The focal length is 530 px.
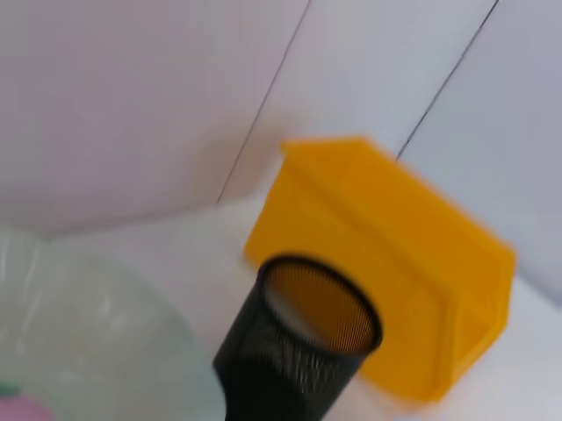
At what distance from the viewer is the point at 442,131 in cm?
82.7

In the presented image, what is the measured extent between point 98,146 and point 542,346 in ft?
1.840

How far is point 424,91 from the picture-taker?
775 mm

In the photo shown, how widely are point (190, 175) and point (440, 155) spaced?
0.476 meters

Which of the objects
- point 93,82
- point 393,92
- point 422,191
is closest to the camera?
point 93,82

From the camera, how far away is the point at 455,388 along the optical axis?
19.90 inches

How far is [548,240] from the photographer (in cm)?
75.4

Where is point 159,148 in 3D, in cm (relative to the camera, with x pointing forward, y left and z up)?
(44.6, 9.6, 5.4)

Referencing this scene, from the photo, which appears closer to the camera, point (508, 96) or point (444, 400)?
point (444, 400)

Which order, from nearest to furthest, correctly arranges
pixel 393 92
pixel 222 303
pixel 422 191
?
1. pixel 222 303
2. pixel 422 191
3. pixel 393 92

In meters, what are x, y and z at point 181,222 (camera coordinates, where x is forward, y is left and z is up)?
(0.528, 0.093, -0.009)

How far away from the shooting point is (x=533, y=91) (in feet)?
2.429

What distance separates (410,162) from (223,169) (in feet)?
1.414

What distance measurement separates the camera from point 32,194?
382 mm

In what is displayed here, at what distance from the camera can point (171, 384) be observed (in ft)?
1.028

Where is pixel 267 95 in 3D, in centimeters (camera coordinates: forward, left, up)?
(50.6, 0.7, 11.2)

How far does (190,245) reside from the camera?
50.6cm

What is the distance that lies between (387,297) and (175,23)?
0.252m

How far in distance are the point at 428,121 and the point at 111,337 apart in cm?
64.4

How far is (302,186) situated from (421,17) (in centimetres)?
31.2

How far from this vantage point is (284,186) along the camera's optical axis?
45.6 centimetres

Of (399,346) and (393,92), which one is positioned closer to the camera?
(399,346)

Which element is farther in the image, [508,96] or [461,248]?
[508,96]
